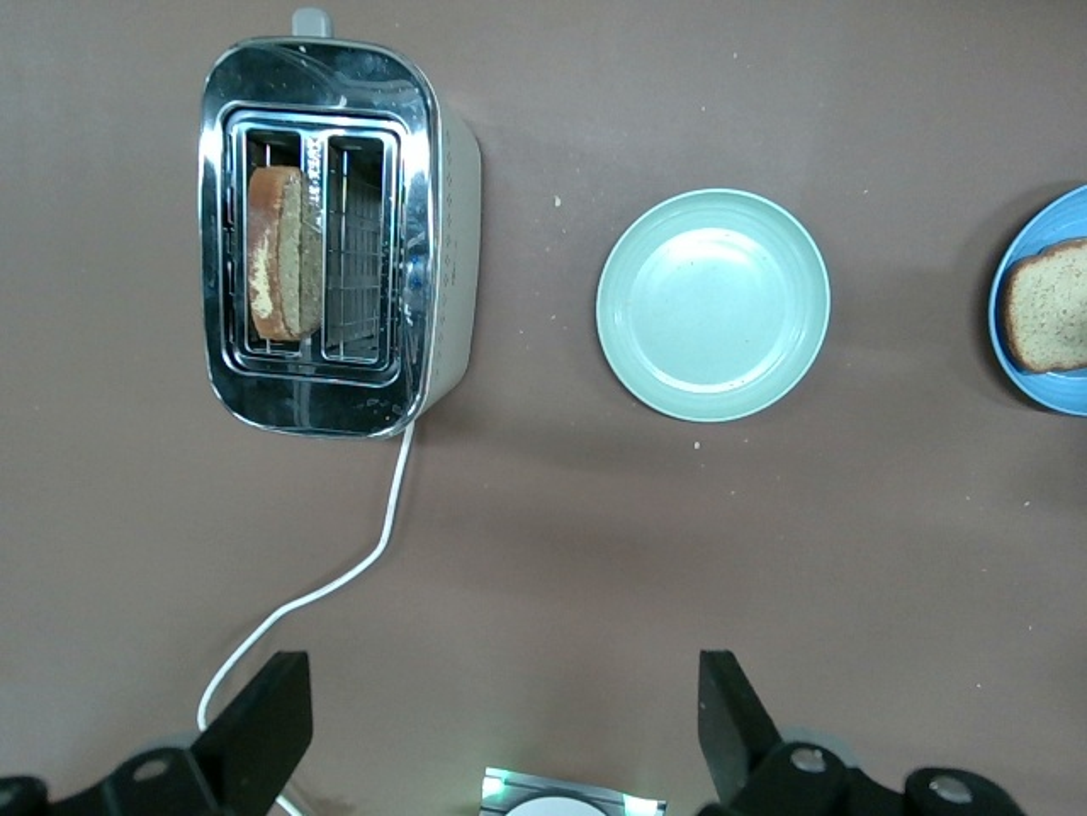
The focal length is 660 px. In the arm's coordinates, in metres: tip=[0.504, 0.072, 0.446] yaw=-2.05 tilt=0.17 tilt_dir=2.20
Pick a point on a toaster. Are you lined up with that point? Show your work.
Toaster: at (345, 111)
Going straight down, the gripper lands at: (574, 366)
Offset right in the picture ≈ -0.129 m
Offset up in the picture ≈ 0.187 m
Picture right, in the arm's axes = (cos(yaw), sin(yaw)) = (cos(-2.05), sin(-2.05)) = (-0.461, -0.887)
Picture up, in the arm's axes = (-sin(yaw), cos(yaw)) = (0.887, -0.461)
Move = offset right * picture right + offset up * picture up = -0.129 * (-0.461, -0.887) + 0.187 * (0.887, -0.461) = (0.225, 0.028) m
New position = tip + move = (0.504, 0.072) + (0.225, 0.028) = (0.729, 0.100) m
Length of the move = sqrt(0.225^2 + 0.028^2) = 0.227 m
Lined up (within 0.02 m)? 0.227 >= 0.02, so no
